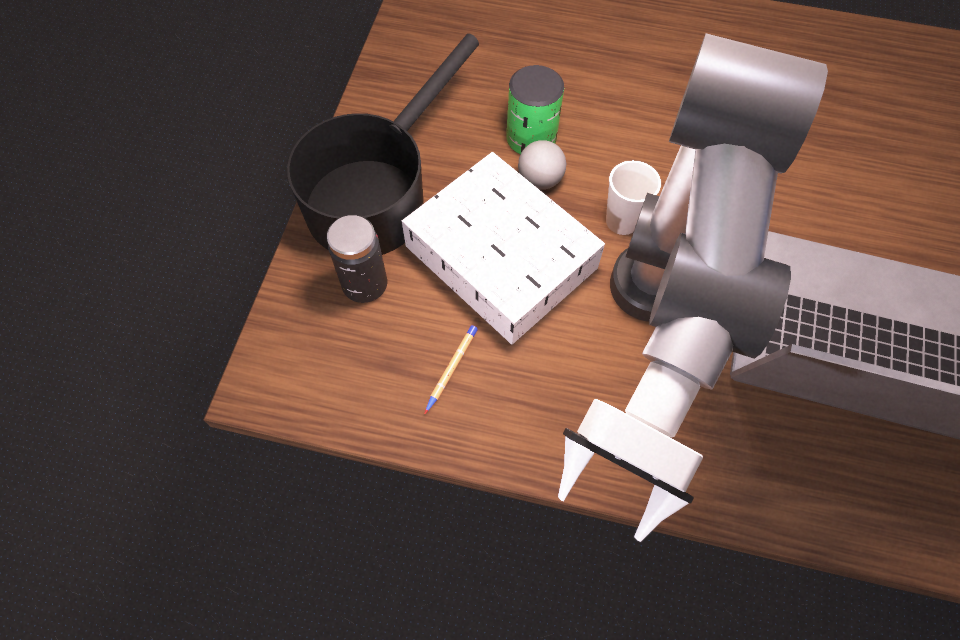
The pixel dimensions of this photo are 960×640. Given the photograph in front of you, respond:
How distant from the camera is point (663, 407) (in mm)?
547

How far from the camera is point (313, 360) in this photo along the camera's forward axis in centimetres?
88.7

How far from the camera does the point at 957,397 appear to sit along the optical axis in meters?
0.661

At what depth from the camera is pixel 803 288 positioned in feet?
3.026

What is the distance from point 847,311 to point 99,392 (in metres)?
1.740

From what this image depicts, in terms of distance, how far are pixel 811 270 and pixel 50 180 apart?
7.028ft

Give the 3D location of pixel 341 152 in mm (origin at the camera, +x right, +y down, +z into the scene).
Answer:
(-194, -235, 996)

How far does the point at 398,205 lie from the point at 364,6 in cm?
189.1

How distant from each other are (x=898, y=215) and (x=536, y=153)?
0.514 meters

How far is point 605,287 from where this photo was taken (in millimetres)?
936

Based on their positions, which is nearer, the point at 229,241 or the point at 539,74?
the point at 539,74

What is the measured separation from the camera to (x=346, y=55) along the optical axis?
2381 mm

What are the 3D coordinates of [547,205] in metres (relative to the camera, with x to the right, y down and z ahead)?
(0.087, -0.148, 0.918)

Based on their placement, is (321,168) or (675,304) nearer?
(675,304)

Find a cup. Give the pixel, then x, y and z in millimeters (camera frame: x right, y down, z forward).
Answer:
(631,187), at (204, -178, 954)

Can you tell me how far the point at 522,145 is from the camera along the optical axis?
1010 mm

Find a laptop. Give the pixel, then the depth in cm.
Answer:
[867, 329], 89.5 cm

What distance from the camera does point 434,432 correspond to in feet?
2.775

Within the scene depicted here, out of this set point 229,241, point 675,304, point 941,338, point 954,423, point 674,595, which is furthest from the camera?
point 229,241
